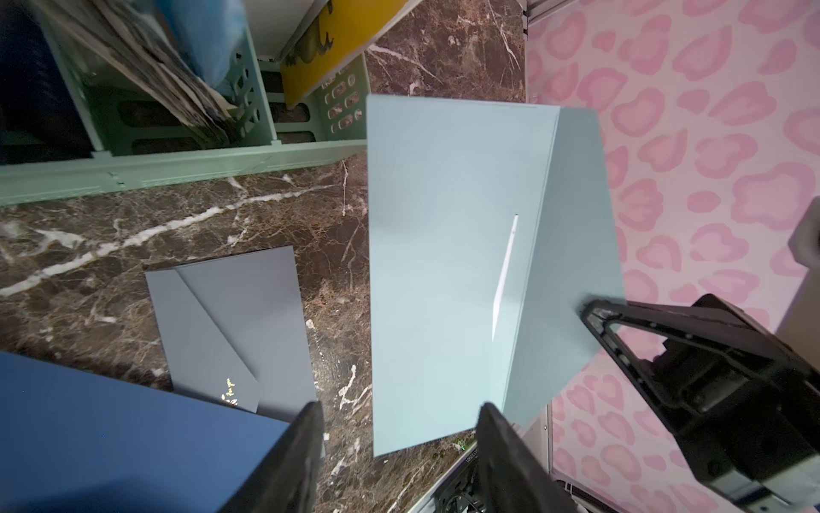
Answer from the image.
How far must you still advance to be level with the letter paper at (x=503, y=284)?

Roughly 9.5 centimeters.

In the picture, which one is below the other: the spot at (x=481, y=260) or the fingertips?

The fingertips.

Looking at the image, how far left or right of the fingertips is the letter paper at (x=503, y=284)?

6.7 centimeters right.

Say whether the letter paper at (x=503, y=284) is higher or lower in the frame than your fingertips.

Higher.

